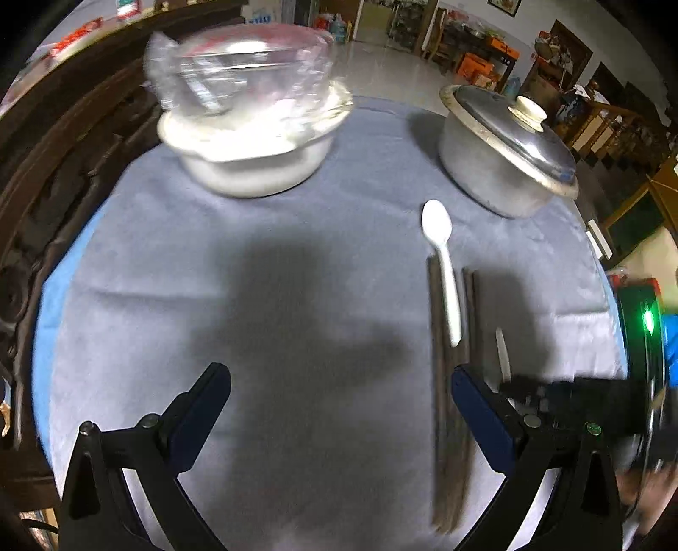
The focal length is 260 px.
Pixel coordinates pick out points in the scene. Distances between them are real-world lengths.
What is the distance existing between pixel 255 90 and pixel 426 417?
262 mm

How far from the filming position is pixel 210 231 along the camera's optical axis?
0.671 feet

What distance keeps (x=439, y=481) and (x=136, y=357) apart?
0.829 feet

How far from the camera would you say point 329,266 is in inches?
8.19

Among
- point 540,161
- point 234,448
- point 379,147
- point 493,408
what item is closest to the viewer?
point 493,408

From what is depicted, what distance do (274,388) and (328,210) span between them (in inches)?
6.26

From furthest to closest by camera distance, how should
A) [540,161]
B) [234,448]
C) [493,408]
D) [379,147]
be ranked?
[379,147] > [540,161] > [234,448] > [493,408]

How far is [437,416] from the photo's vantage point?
0.561ft

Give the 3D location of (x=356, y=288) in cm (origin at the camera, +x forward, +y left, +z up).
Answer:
(20.4, -1.4, 0.2)

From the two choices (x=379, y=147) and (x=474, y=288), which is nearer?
(x=474, y=288)

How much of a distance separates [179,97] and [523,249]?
14.92 inches

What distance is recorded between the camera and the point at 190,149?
5.95 inches

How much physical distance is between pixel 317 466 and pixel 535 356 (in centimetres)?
22.8

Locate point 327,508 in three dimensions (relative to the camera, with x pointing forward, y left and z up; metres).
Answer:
(0.134, 0.007, -0.151)

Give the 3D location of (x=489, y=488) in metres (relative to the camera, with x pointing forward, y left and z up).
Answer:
(0.147, -0.131, -0.171)

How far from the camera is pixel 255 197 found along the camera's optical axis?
22.6 cm

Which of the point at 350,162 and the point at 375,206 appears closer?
the point at 375,206

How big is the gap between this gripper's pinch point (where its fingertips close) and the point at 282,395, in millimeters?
62

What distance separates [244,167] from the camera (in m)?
0.183

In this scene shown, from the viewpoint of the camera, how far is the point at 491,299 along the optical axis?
22.0 cm

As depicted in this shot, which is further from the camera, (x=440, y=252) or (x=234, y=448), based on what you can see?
(x=440, y=252)

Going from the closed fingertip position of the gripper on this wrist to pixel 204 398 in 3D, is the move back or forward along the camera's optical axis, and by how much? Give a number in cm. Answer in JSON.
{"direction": "back", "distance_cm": 5.1}

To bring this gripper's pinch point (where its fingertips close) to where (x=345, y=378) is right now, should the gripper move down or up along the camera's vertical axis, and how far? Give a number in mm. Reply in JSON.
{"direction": "down", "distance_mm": 26}

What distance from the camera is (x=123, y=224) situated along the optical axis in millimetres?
193

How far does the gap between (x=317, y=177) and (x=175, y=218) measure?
14.7cm

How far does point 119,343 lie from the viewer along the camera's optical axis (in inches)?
6.00

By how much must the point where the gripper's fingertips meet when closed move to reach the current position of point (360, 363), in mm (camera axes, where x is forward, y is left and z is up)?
(50, -16, -17)
